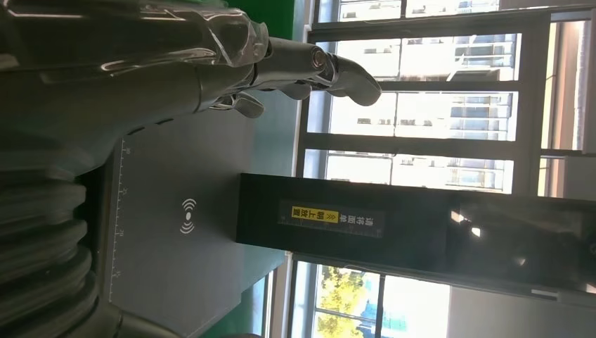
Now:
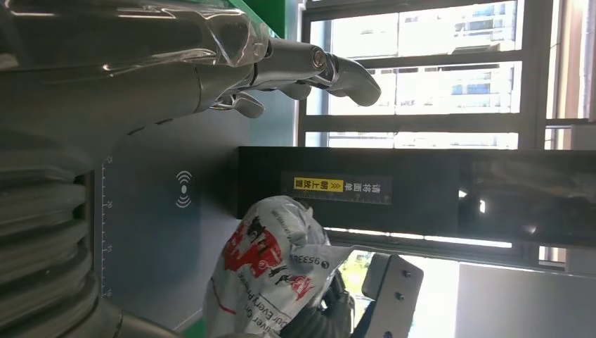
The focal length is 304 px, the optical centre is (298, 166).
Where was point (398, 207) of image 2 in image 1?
[390, 240]
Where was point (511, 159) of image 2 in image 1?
[496, 202]
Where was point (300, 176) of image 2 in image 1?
[298, 205]
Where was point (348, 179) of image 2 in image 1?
[343, 211]
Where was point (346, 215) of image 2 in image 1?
[339, 244]
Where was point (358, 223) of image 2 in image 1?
[350, 252]
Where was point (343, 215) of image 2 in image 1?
[337, 244]
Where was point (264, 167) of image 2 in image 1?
[264, 193]
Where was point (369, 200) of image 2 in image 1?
[362, 232]
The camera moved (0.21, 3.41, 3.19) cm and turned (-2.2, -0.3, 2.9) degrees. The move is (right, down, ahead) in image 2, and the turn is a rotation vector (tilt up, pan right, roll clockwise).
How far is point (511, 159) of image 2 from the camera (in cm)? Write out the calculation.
In image 1: (496, 202)
Lens distortion: small
With the camera's turn undone = (496, 202) rotated by (2.2, 0.3, -2.9) degrees = (499, 180)
Disparity in y = 180 - 159 = 21 px
Pixels from centre = 180 - 166 = 14 px
Depth = (focal length * move down - pixels from centre * move ahead) / disparity = (304 * 3.41 - 14 * 3.19) / 21 = (1036.64 - 44.66) / 21 = 991.98 / 21 = 47.2 cm
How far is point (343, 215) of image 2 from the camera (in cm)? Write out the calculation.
In image 1: (337, 244)
Lens distortion: small
With the camera's turn undone = (337, 244) rotated by (2.2, 0.3, -2.9) degrees = (342, 230)
Disparity in y = 230 - 215 = 15 px
Pixels from centre = 230 - 166 = 64 px
Depth = (focal length * move down - pixels from centre * move ahead) / disparity = (304 * 3.41 - 64 * 3.19) / 15 = (1036.64 - 204.16) / 15 = 832.48 / 15 = 55.5 cm
